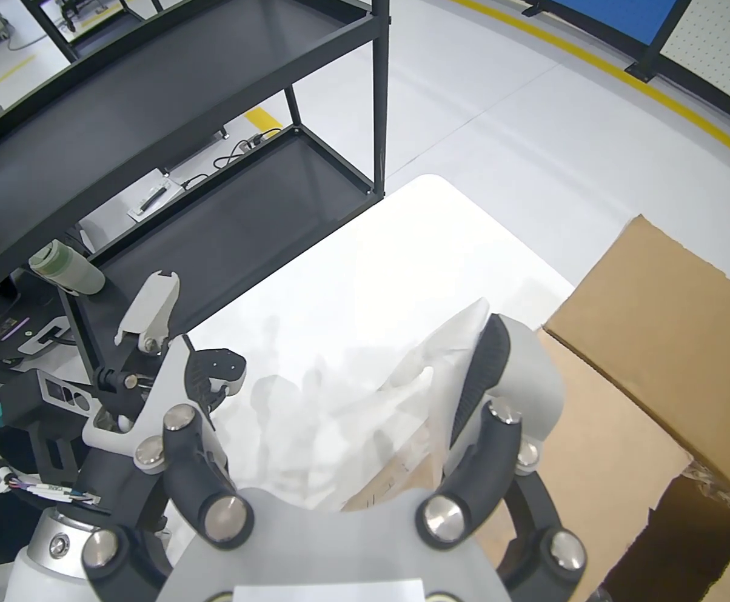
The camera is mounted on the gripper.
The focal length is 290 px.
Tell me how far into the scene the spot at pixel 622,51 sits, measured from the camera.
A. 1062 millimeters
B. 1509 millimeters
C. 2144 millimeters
B. 1509 millimeters

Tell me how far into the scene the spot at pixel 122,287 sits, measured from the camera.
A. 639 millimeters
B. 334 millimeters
A. 639 millimeters

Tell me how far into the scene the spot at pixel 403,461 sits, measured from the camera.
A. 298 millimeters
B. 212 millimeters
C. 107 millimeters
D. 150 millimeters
A. 298 millimeters

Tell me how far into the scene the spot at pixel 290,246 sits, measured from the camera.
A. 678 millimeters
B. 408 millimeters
A. 678 millimeters

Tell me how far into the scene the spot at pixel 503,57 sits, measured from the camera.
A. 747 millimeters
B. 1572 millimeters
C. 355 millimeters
B. 1572 millimeters

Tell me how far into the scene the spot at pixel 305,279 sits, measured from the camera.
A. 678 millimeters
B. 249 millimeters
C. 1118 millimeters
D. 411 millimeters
D. 411 millimeters

